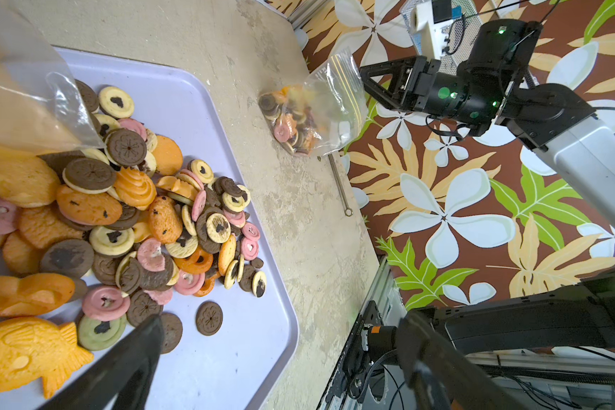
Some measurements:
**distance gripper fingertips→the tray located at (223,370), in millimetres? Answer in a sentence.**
Distance from the claw tips to the tray located at (223,370) is estimated at 209 mm.

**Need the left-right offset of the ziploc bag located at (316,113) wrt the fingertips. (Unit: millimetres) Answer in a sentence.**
I need to move sideways to line up with the ziploc bag located at (316,113), and the move is 62 mm to the right.

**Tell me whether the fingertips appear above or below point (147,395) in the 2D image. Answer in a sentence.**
In the 2D image, the fingertips are above point (147,395).

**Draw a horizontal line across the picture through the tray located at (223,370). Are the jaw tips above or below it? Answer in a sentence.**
In the picture, the jaw tips are above the tray located at (223,370).

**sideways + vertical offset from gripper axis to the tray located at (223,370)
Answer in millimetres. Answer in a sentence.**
The sideways and vertical offset from the gripper's axis to the tray located at (223,370) is 62 mm to the left and 181 mm down.

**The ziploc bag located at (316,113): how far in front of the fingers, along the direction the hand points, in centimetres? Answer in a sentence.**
The approach-axis offset between the TCP and the ziploc bag located at (316,113) is 39.1 cm.

